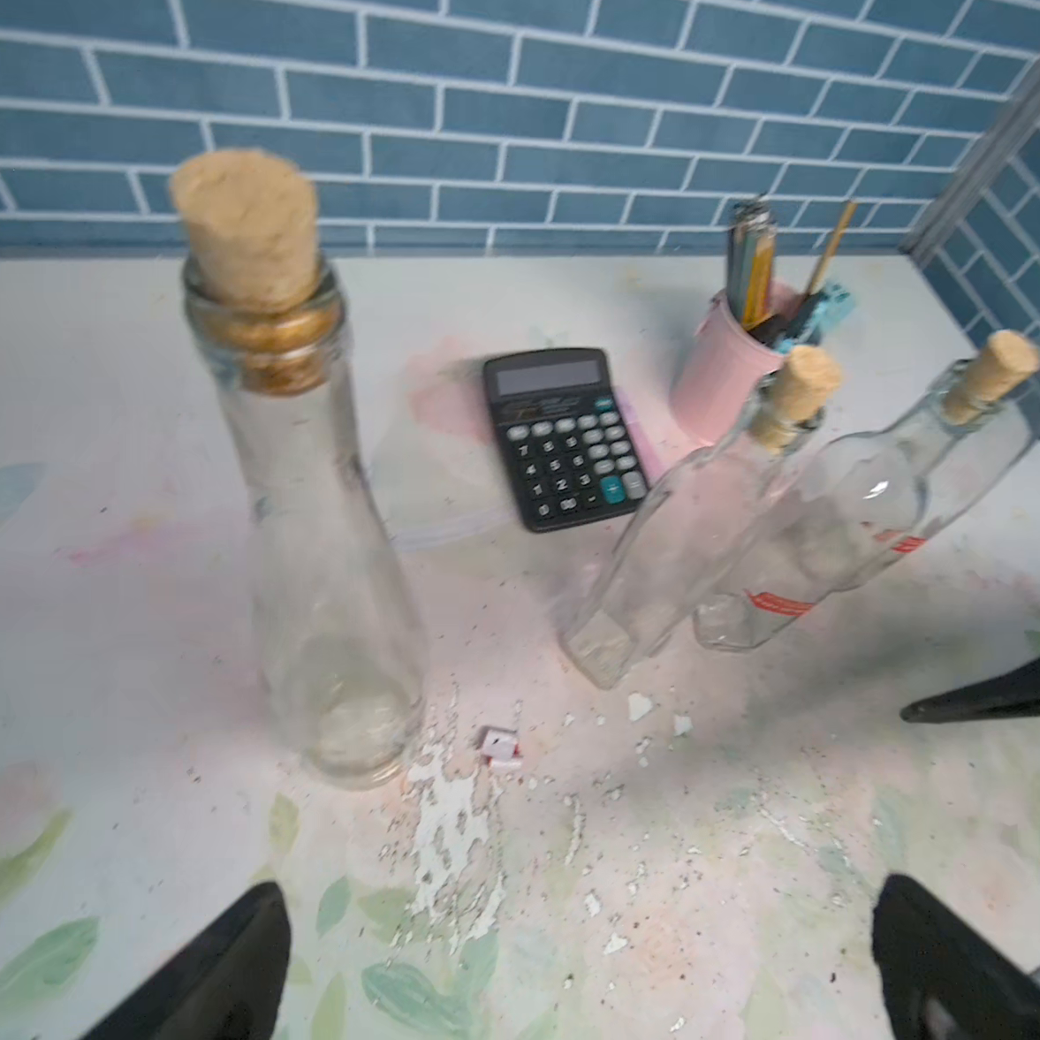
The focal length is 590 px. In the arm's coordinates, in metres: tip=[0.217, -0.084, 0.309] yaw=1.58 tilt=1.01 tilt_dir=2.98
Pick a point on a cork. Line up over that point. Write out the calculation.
Cork: pixel (1009, 359)
Spot straight below the gripper: (444, 906)
Error right in the picture ≈ 0.194 m
Error up in the picture ≈ 0.185 m
Picture right, in the arm's axes = (cos(yaw), sin(yaw)) = (cos(1.58), sin(1.58)) = (-0.009, 1.000)
Picture up, in the arm's axes = (-sin(yaw), cos(yaw)) = (-1.000, -0.009)
Move = error right * picture right + error up * picture up = 0.194 * (-0.009, 1.000) + 0.185 * (-1.000, -0.009) = (-0.187, 0.192) m
Goal = tip + move = (0.217, -0.084) + (-0.187, 0.192) = (0.030, 0.108) m
Length of the move = sqrt((-0.187)^2 + 0.192^2) = 0.268 m
Lined up already (within 0.02 m)? 0.268 >= 0.02, so no
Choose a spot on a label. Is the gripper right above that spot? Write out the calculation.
Label: pixel (768, 602)
Spot straight below the gripper: (444, 906)
Error right in the picture ≈ 0.186 m
Error up in the picture ≈ 0.162 m
Picture right, in the arm's axes = (cos(yaw), sin(yaw)) = (cos(1.58), sin(1.58)) = (-0.009, 1.000)
Picture up, in the arm's axes = (-sin(yaw), cos(yaw)) = (-1.000, -0.009)
Move = error right * picture right + error up * picture up = 0.186 * (-0.009, 1.000) + 0.162 * (-1.000, -0.009) = (-0.164, 0.185) m
Goal = tip + move = (0.217, -0.084) + (-0.164, 0.185) = (0.053, 0.101) m
Length of the move = sqrt((-0.164)^2 + 0.185^2) = 0.247 m
Lined up (within 0.02 m)? 0.247 >= 0.02, so no
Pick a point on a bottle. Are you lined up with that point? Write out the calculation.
Bottle: pixel (673, 553)
Spot straight below the gripper: (444, 906)
Error right in the picture ≈ 0.083 m
Error up in the picture ≈ 0.140 m
Picture right, in the arm's axes = (cos(yaw), sin(yaw)) = (cos(1.58), sin(1.58)) = (-0.009, 1.000)
Picture up, in the arm's axes = (-sin(yaw), cos(yaw)) = (-1.000, -0.009)
Move = error right * picture right + error up * picture up = 0.083 * (-0.009, 1.000) + 0.140 * (-1.000, -0.009) = (-0.141, 0.082) m
Goal = tip + move = (0.217, -0.084) + (-0.141, 0.082) = (0.076, -0.002) m
Length of the move = sqrt((-0.141)^2 + 0.082^2) = 0.163 m
Lined up (within 0.02 m)? 0.163 >= 0.02, so no
